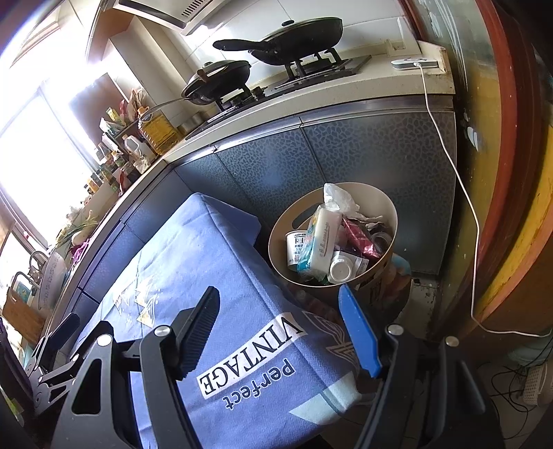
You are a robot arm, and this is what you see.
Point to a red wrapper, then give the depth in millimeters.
(359,240), 277 mm
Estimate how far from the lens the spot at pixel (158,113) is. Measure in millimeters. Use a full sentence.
The range from the camera to the spot at pixel (158,113) is 946 mm.
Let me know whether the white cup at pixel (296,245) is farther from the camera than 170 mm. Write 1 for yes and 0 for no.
1
